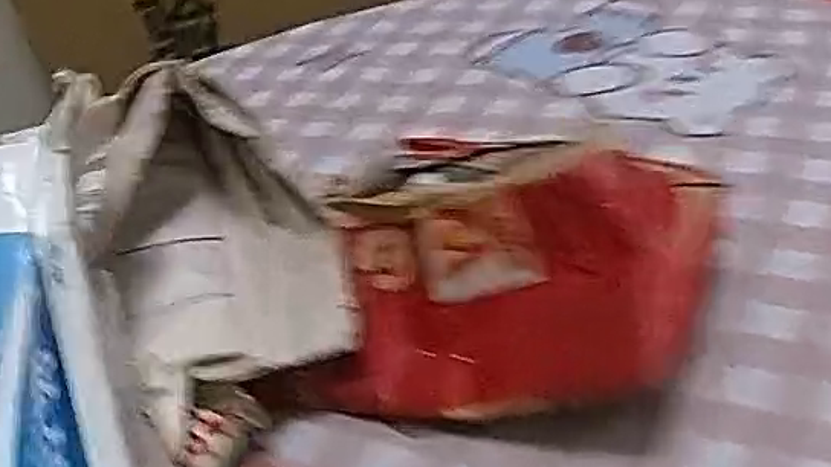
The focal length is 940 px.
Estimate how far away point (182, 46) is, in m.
1.09
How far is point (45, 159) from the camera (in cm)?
21.8
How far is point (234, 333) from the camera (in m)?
0.23
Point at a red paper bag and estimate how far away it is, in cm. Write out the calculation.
Location: (521, 276)
Endpoints: (503, 415), (511, 145)
Apparent size = √((511 - 503)² + (415 - 145)²) = 270 px
Real size ≈ 6.2 cm
Depth = focal length · real size / apparent size = 940 · 6.2 / 270 = 21.6 cm
